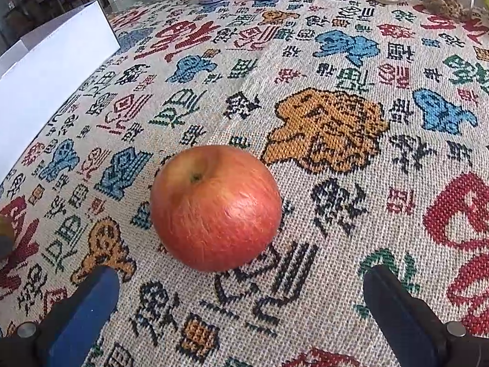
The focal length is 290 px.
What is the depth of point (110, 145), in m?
0.26
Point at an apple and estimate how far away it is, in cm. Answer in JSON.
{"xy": [215, 202], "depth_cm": 12.2}
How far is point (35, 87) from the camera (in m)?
0.30
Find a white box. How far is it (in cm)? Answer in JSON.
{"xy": [3, 114], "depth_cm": 27.0}
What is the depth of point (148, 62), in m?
0.35
